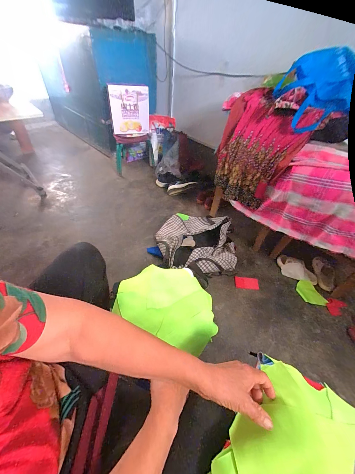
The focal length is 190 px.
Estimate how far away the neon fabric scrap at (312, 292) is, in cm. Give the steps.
Edge pixels: (299, 280), (323, 306)
Real span: about 19.8 cm
Span in the image = sqrt((323 - 299)^2 + (306 - 280)^2) = 35 px
Distance from the camera = focal length * real span / span in the image = 190 * 19.8 / 35 = 107.5 cm
